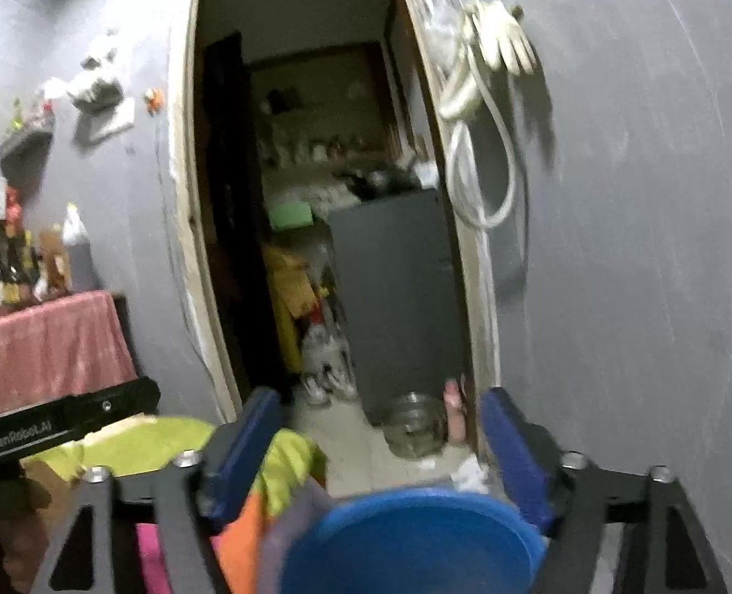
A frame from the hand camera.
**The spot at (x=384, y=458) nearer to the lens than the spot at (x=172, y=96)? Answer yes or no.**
No

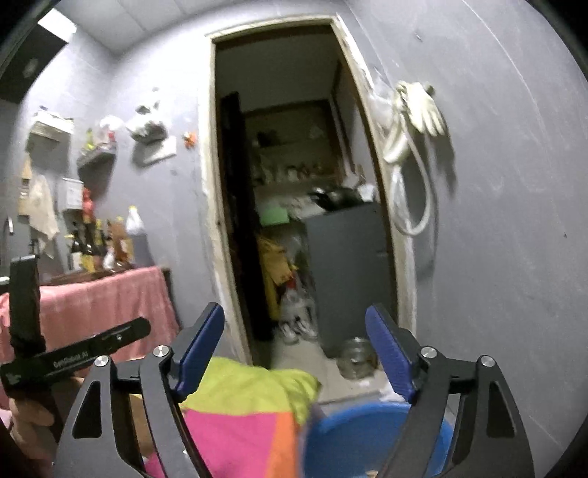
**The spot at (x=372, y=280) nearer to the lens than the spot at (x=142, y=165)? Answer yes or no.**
No

